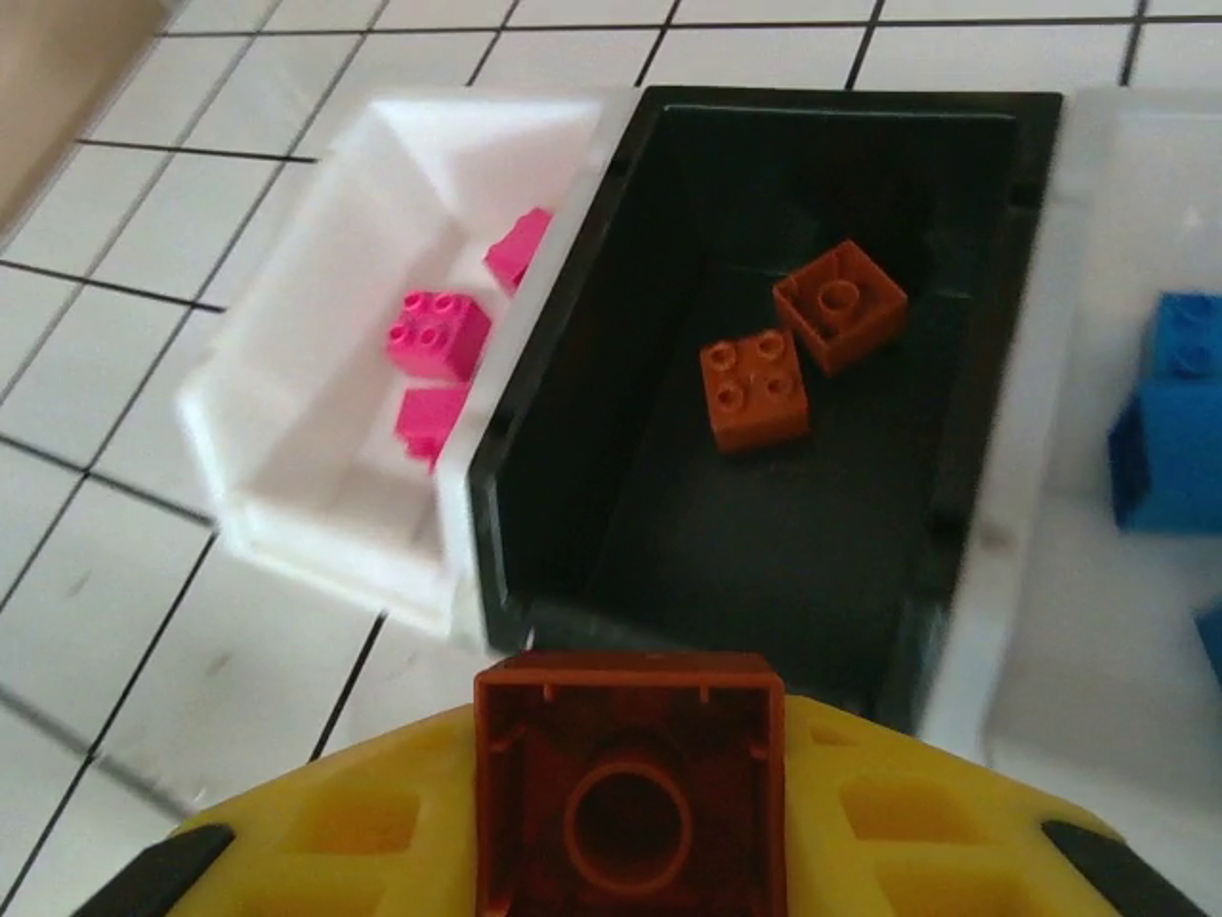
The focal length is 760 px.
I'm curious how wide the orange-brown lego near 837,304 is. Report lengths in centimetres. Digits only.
3.4
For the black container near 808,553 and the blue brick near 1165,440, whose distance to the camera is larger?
black container
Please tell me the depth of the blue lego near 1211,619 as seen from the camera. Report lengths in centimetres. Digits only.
19.4
